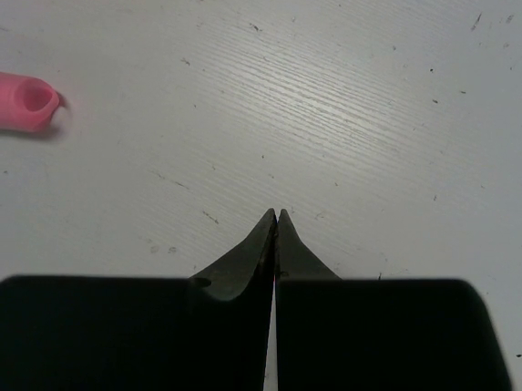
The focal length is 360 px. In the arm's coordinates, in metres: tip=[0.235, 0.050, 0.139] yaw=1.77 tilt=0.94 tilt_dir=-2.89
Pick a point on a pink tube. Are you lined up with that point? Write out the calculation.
Pink tube: at (29, 101)
Where the gripper would land if lowered vertically: (294, 207)
Error right in the picture ≈ -0.199 m
Error up in the picture ≈ 0.077 m
Picture right, in the arm's axes = (cos(yaw), sin(yaw)) = (cos(1.77), sin(1.77)) = (-0.198, 0.980)
Picture up, in the arm's axes = (-sin(yaw), cos(yaw)) = (-0.980, -0.198)
Move = error right · picture right + error up · picture up = -0.199 · (-0.198, 0.980) + 0.077 · (-0.980, -0.198) = (-0.036, -0.210) m
New position = tip + move = (0.235, 0.050) + (-0.036, -0.210) = (0.199, -0.160) m
Length of the move = √((-0.036)² + (-0.210)²) = 0.213 m
Lined up (within 0.02 m)? 0.213 ≥ 0.02, so no
